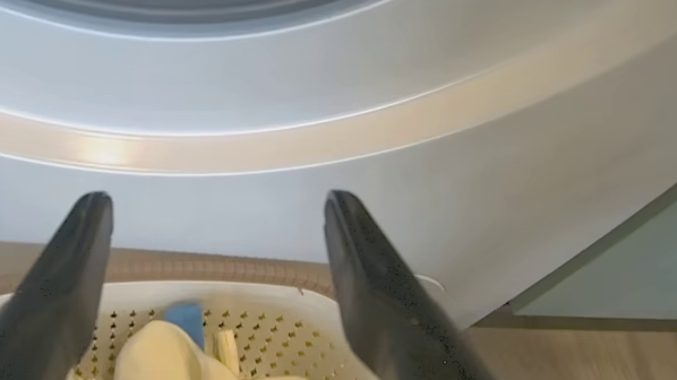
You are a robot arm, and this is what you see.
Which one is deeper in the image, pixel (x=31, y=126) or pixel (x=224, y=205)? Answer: pixel (x=224, y=205)
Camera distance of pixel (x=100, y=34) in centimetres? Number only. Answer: 20.9
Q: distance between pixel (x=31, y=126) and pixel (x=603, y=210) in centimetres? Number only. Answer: 31.1
